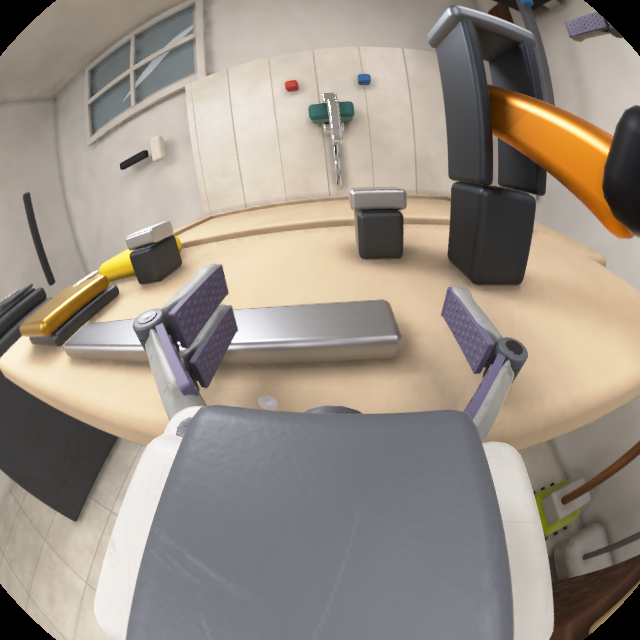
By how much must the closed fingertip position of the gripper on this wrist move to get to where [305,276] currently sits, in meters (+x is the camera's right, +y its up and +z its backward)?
(-0.025, 0.036, -0.139)

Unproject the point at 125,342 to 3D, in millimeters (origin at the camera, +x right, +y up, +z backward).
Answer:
(-160, -19, -162)

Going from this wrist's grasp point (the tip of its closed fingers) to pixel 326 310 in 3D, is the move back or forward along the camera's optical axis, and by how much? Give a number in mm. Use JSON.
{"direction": "forward", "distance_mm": 38}

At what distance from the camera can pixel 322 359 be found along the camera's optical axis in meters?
0.148

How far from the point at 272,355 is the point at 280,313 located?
0.036 meters

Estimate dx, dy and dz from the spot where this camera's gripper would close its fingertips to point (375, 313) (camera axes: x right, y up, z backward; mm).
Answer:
(27, -7, -28)

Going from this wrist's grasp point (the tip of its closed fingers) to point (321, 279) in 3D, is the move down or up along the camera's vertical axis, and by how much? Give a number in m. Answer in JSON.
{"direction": "up", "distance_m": 0.031}

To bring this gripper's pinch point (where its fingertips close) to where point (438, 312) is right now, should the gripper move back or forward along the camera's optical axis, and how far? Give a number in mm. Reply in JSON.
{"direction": "forward", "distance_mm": 53}

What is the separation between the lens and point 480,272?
7.97 inches

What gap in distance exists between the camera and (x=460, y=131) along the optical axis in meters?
0.163

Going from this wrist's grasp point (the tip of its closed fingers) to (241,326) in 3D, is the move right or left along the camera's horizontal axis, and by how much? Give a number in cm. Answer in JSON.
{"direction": "left", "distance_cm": 6.2}

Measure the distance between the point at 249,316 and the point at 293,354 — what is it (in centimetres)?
5.0

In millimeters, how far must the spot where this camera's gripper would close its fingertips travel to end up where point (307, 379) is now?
50

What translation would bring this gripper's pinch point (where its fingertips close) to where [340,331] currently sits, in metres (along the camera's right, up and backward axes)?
(0.003, -0.018, -0.016)

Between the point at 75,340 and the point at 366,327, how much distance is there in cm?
29.2

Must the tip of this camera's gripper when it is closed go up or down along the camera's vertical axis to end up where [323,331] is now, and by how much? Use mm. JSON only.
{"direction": "down", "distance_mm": 18}

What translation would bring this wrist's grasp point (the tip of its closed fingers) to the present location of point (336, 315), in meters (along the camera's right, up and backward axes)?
(0.002, -0.009, -0.031)

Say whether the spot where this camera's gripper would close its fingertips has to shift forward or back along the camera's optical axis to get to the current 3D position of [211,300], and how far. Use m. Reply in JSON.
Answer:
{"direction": "back", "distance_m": 0.019}

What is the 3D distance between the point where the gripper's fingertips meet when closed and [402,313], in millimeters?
80

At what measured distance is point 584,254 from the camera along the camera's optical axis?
1.022 feet
